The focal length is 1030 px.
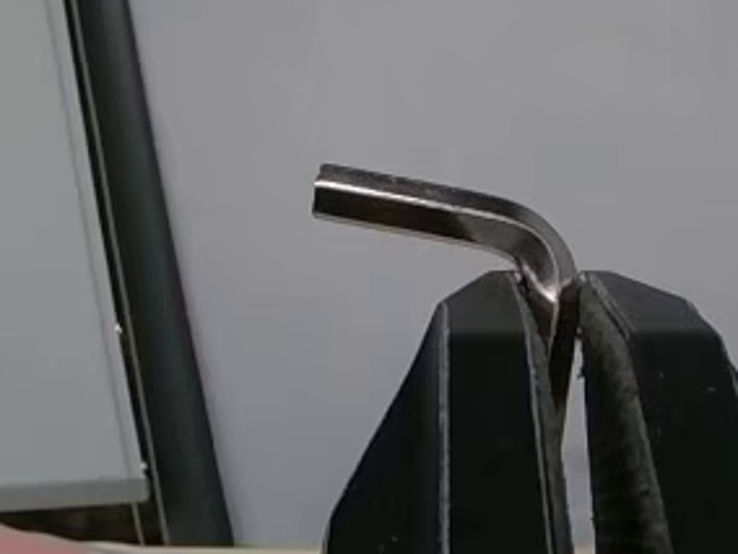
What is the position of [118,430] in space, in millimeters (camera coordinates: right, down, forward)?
(-217, 133, 917)

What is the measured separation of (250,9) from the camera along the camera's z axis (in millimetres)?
828

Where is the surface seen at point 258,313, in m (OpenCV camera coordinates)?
(-0.091, 0.030, 0.875)

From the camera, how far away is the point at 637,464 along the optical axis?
2.67 inches

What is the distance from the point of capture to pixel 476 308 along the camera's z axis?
8.4 cm

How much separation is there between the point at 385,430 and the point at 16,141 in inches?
34.41

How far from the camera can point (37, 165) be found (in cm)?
88.6

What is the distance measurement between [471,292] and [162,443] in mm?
872

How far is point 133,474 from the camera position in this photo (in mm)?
928

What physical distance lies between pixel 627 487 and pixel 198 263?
0.838 metres

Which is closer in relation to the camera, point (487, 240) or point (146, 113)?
point (487, 240)

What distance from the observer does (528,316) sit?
0.083 m

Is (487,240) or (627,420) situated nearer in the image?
(627,420)

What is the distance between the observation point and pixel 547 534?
6.3cm

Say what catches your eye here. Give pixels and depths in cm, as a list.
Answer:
- loose hex key (430,204): 10.7 cm

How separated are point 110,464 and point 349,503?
90.0 centimetres

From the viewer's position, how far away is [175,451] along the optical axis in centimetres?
92.5
